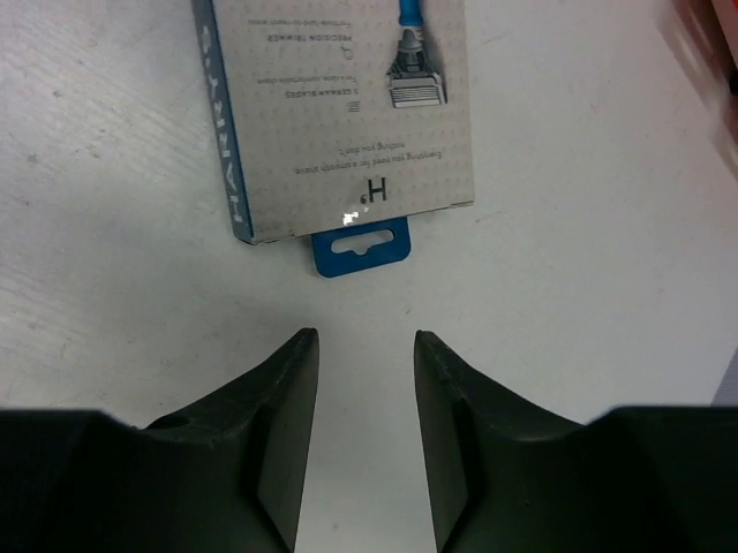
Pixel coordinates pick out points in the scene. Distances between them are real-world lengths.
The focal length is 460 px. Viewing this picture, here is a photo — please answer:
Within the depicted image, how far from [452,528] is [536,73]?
10.62 inches

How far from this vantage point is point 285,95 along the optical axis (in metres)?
0.17

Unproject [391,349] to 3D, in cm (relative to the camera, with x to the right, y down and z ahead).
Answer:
(1.4, 4.2, 25.6)

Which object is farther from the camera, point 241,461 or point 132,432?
point 241,461

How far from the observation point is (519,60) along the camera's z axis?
26.4 centimetres

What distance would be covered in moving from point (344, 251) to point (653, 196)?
0.911 feet

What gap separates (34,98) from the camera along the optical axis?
0.526ft

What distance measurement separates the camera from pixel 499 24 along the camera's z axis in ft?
0.83

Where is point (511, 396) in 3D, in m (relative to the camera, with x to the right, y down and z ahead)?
(0.028, 0.024, 0.087)

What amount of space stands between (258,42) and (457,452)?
15.2 cm

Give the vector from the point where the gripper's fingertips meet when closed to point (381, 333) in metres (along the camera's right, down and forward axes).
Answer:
(0.011, 0.014, 0.101)

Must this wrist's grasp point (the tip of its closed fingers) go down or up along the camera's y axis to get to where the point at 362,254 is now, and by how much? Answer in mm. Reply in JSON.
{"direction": "up", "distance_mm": 29}

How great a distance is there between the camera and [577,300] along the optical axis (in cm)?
33.0

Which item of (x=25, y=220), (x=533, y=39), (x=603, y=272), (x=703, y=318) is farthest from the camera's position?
(x=703, y=318)

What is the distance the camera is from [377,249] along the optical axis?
0.22 m

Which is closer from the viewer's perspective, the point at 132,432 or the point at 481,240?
the point at 132,432

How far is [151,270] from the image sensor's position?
0.19m

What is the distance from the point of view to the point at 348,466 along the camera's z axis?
0.839ft

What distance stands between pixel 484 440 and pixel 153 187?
0.17 m

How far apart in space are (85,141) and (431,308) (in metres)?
0.19

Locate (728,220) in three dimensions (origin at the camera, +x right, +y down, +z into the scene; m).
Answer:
(0.338, -0.051, 0.420)

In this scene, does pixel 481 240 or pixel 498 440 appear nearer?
pixel 498 440

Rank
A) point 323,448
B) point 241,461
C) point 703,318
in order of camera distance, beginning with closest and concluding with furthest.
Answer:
point 241,461, point 323,448, point 703,318

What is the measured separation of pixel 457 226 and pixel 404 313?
59mm

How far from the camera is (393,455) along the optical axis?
0.888 ft

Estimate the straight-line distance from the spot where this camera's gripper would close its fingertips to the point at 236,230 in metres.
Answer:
0.08

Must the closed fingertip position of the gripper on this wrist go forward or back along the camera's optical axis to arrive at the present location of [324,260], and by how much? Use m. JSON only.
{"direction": "forward", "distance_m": 0.055}
